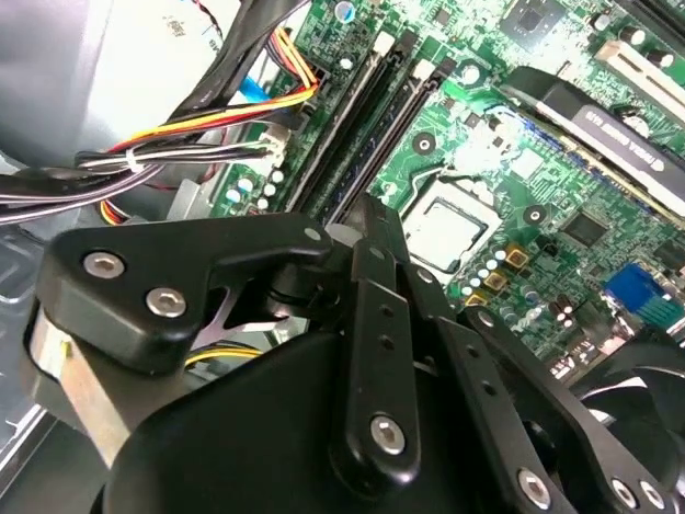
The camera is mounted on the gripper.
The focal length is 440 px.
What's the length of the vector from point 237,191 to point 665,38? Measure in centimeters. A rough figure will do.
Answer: roughly 21 centimeters
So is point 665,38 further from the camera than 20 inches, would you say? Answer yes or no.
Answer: no
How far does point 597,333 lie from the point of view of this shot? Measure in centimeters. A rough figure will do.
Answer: roughly 26 centimeters
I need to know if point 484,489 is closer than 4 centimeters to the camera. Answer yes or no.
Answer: no
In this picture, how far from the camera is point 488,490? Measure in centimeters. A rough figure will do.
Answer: roughly 7 centimeters
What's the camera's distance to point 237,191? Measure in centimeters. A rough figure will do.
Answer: roughly 23 centimeters
